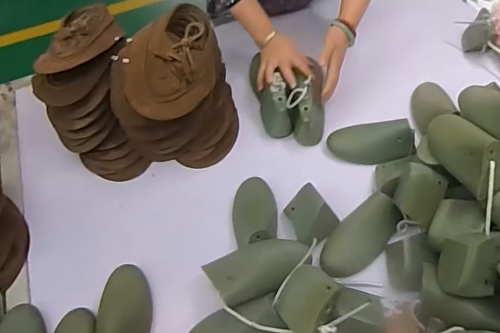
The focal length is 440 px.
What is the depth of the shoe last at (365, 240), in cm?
80.1
